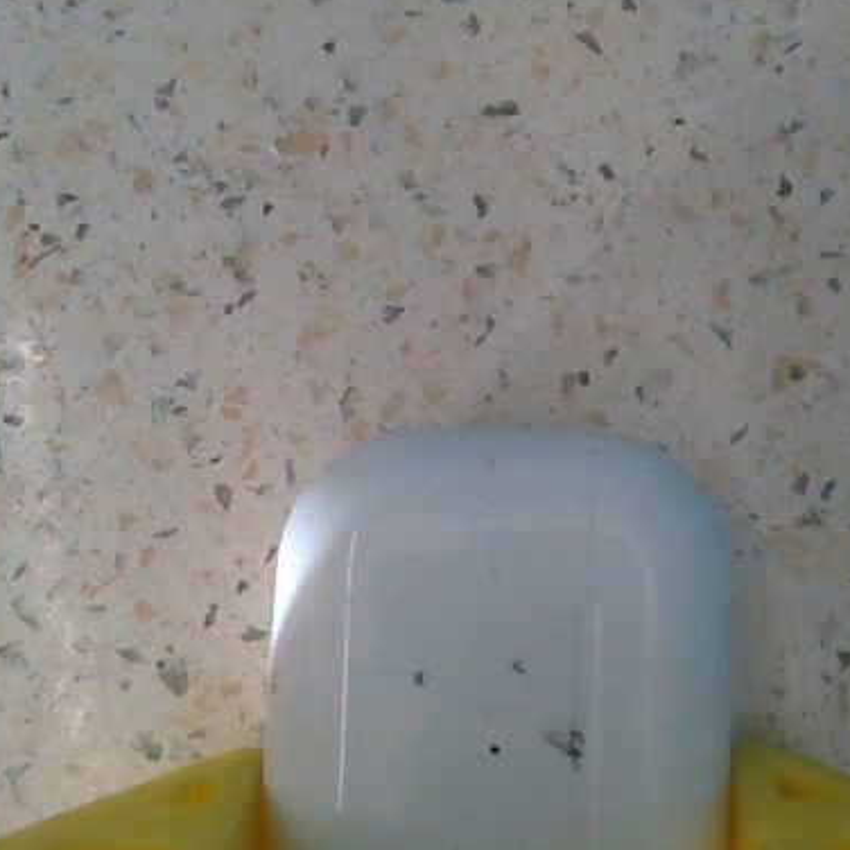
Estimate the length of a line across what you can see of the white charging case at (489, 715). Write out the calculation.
Physical size ≈ 4.1 cm
Edges: (270, 715), (729, 715)
Apparent size = 729 − 270 = 459 px
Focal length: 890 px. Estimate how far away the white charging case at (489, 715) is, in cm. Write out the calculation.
Depth = focal length × physical size ÷ apparent size = 890 × 4.1 ÷ 459 = 7.9 cm
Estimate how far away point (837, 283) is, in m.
0.10
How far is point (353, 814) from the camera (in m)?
0.08
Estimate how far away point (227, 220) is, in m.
0.11
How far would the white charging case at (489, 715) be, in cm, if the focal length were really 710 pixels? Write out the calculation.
Depth = focal length × physical size ÷ apparent size = 710 × 4.1 ÷ 459 = 6.3 cm
